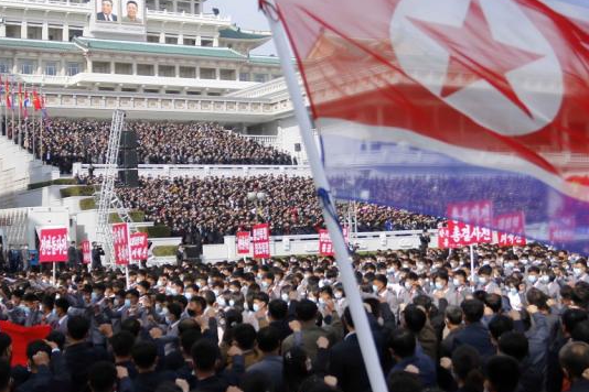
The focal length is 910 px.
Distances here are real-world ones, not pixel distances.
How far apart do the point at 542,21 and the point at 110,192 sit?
2803 centimetres

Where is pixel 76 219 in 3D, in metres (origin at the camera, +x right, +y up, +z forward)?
(-7.73, -0.82, 32.77)

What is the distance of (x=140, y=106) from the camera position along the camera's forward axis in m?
50.3

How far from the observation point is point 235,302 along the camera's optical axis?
36.0 feet

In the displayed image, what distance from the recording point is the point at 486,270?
13.1 meters

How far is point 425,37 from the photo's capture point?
141 inches

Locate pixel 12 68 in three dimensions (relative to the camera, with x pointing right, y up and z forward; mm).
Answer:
(-18119, 8226, 59000)

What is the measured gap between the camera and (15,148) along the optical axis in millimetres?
39532

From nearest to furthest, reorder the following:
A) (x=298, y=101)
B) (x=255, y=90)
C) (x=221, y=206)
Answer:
(x=298, y=101) → (x=221, y=206) → (x=255, y=90)

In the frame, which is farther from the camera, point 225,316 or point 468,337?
point 225,316

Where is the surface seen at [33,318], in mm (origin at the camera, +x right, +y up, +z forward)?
(-3355, -1576, 11990)

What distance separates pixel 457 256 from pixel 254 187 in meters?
20.7

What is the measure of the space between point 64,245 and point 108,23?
138ft

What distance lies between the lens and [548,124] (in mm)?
3595

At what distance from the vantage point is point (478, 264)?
17863mm

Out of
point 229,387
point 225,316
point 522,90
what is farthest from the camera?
point 225,316

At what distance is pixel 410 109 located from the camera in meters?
3.53

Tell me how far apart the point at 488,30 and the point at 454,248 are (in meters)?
20.9

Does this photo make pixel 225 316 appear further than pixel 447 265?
No

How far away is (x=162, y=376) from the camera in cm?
528

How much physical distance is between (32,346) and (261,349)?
215 cm

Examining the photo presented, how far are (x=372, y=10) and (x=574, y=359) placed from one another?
79.5 inches

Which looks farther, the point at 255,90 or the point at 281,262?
the point at 255,90
